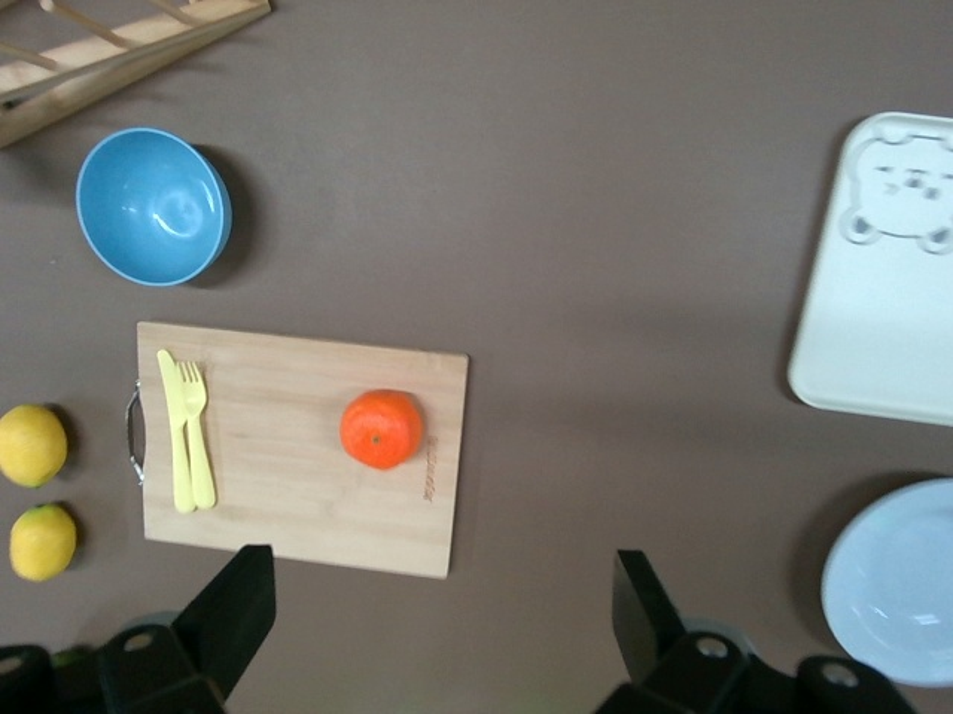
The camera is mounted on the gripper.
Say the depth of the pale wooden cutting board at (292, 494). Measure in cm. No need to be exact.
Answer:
Roughly 60cm.
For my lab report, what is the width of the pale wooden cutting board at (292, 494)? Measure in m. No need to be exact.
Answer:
Best guess: 0.33m.
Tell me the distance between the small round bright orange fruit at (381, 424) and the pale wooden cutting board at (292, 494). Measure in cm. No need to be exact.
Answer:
It's about 16cm.
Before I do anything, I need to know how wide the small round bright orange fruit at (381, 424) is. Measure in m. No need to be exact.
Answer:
About 0.07m.
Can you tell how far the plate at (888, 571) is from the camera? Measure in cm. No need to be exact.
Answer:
I'd say 57cm.
